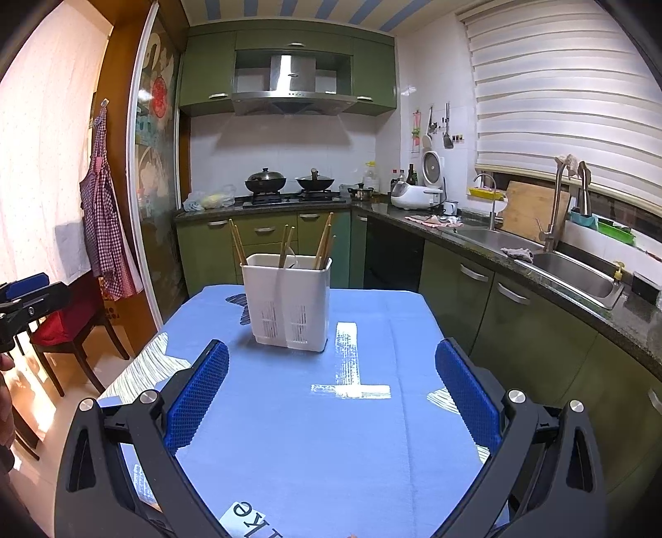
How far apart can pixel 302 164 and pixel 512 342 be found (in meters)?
2.10

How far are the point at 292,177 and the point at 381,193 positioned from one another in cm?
83.9

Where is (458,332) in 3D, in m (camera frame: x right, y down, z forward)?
(0.506, 0.235, 0.891)

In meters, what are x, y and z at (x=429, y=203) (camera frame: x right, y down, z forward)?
(0.649, -0.449, 1.523)

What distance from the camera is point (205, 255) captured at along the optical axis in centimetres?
167.1

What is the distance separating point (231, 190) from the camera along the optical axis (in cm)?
183.0

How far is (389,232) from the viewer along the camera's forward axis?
1346mm

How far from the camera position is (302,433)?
0.28m

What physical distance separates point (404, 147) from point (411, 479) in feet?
7.07

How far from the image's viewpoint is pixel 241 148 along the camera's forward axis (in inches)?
76.49

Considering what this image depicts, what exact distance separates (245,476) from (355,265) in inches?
68.57

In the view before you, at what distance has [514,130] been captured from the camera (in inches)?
38.61

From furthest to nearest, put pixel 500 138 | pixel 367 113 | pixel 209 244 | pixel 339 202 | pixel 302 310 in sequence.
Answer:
pixel 367 113, pixel 339 202, pixel 209 244, pixel 500 138, pixel 302 310

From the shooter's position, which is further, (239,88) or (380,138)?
(380,138)

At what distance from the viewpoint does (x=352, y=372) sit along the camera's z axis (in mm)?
391

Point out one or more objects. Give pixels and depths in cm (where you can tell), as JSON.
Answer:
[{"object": "sink", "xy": [571, 275]}, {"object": "blue tablecloth", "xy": [315, 414], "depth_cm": 31.2}, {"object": "red chair", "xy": [66, 321]}, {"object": "white slotted utensil holder", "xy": [288, 304], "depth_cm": 40.8}]

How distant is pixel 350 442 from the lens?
268 millimetres

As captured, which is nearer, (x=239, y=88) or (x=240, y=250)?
(x=240, y=250)
